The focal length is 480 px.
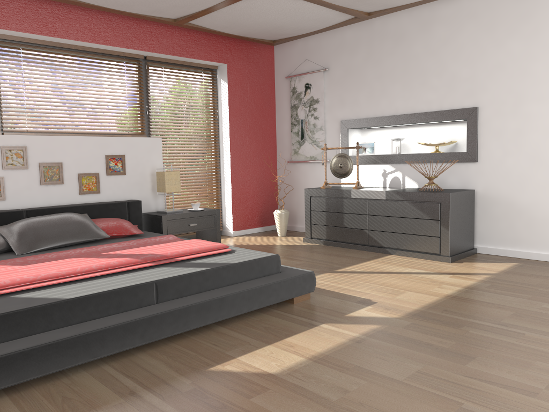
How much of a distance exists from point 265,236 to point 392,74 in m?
2.38

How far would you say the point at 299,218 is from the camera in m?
6.18

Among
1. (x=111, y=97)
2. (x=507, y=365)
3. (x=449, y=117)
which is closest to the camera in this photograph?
(x=507, y=365)

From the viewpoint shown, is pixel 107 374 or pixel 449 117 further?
pixel 449 117

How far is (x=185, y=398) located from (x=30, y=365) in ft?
2.15

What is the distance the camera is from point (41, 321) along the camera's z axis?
2.11m

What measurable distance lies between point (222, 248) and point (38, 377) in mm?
1416

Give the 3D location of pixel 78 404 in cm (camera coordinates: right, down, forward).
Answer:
(-76, 77, 184)

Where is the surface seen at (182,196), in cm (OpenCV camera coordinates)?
(-109, -11, 561)

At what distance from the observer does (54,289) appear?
93.1 inches

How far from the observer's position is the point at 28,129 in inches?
176

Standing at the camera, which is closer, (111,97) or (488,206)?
(488,206)

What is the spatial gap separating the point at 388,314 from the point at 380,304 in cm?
20

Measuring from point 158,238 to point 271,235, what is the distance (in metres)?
2.46

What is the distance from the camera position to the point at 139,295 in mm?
2432

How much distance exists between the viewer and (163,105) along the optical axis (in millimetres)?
5372

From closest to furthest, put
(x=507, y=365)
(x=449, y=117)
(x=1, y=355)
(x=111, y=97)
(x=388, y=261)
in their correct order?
(x=1, y=355) → (x=507, y=365) → (x=388, y=261) → (x=449, y=117) → (x=111, y=97)

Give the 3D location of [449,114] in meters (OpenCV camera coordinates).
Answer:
(1.69, -0.88, 4.60)

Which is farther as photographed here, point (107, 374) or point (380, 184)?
point (380, 184)

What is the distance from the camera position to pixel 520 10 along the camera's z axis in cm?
409

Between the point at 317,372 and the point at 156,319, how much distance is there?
2.72ft

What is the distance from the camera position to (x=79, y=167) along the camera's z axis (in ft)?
14.7

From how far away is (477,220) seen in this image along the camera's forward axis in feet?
14.8
